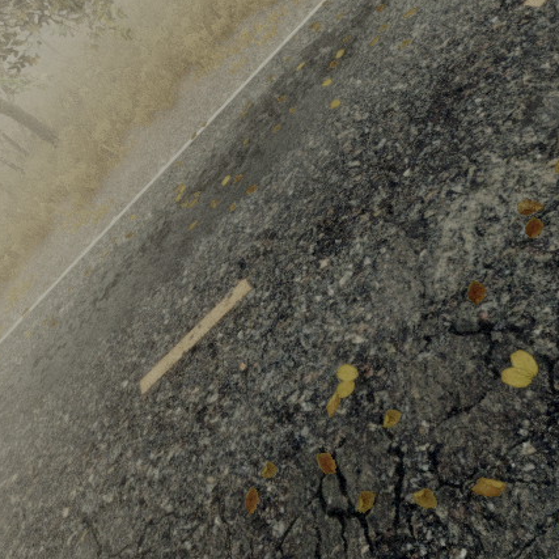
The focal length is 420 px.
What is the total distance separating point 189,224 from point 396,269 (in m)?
2.99

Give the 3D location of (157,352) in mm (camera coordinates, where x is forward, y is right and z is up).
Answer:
(4372, -1227, -733)

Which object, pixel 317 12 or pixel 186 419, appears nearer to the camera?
pixel 186 419

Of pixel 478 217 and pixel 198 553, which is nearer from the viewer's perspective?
pixel 478 217

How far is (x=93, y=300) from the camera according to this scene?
5.88 metres

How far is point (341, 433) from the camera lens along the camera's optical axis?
280cm

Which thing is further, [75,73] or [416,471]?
[75,73]

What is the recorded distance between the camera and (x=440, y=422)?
247 cm

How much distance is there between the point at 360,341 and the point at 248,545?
153 centimetres

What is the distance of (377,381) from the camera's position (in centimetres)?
279

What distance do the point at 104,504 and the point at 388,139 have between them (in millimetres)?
4101

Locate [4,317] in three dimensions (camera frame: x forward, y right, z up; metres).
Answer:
(8.36, -5.26, -0.70)

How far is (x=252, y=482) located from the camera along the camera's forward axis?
3048mm

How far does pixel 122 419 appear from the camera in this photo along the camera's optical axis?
422cm

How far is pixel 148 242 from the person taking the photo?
569 cm

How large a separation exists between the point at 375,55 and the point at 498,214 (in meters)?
2.68

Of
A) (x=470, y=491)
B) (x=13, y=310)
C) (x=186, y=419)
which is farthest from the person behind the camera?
(x=13, y=310)

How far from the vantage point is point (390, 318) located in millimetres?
2925

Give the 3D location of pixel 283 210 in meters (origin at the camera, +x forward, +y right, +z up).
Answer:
(4.18, 0.05, 0.71)

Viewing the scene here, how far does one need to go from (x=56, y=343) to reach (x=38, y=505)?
84.3 inches

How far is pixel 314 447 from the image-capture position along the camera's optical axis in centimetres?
287

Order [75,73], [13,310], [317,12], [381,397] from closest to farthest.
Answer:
[381,397] → [317,12] → [13,310] → [75,73]

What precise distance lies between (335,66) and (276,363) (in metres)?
3.60
